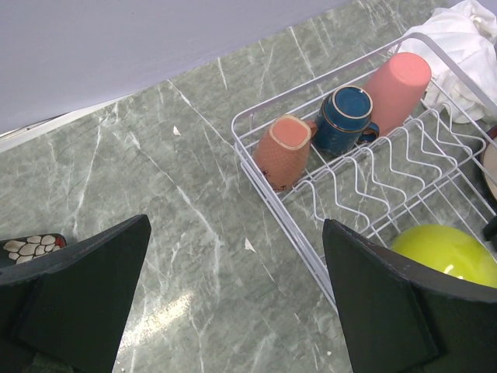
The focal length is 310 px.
Is the dark navy cup at column 344, row 123 right of the gripper or left of it? Reply in plain English.
The dark navy cup at column 344, row 123? right.

Is the pink cup at column 396, row 88 beyond where the jaws end up after a 40 cm advance along their pointing direction? Write 1 for yes and 0 for no.
0

How far do the fingertips need to slide left or right to match up with the pink cup at column 396, row 88? A rough figure will do. Reply in plain English.
I'd say 18 cm right.

